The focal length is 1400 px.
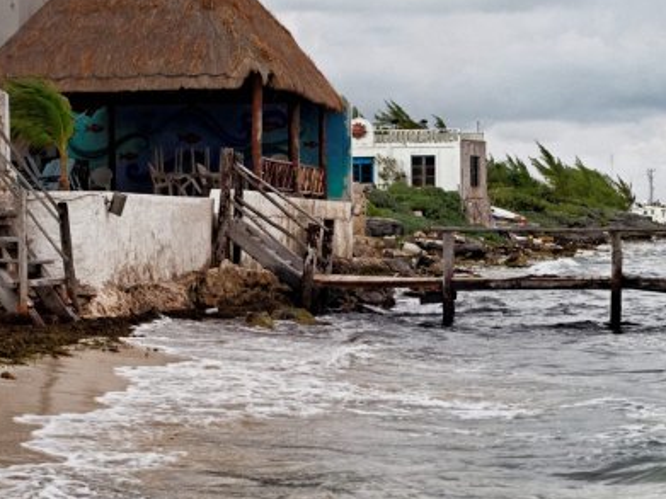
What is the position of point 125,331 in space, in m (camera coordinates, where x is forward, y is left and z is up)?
(16.33, 2.38, -0.94)

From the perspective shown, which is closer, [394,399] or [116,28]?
[394,399]

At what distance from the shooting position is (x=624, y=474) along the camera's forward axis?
9.64 metres

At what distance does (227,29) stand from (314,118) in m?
5.14

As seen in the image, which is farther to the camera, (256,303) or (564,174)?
(564,174)

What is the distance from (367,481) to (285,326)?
1129 centimetres

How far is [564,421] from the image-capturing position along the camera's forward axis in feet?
39.7

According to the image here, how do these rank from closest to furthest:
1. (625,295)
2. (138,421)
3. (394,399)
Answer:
(138,421), (394,399), (625,295)

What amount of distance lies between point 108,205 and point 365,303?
8.25 m

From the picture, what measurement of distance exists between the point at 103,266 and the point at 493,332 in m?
7.03

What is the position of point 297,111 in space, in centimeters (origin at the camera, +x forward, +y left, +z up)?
(2807, 70, 273)

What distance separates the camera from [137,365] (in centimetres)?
1392

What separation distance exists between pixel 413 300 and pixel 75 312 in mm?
14075

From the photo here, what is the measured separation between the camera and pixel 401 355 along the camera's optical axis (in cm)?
1776

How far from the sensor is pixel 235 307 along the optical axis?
68.5 ft

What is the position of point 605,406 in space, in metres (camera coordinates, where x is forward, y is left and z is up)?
(13.14, -2.59, -1.49)

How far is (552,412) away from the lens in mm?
12666

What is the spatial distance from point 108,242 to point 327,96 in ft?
38.7

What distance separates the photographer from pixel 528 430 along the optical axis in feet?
37.8

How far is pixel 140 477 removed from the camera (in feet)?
28.2

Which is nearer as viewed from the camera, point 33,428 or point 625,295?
point 33,428

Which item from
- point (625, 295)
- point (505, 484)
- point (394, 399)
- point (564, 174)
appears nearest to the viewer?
point (505, 484)

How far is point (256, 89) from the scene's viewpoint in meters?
25.6
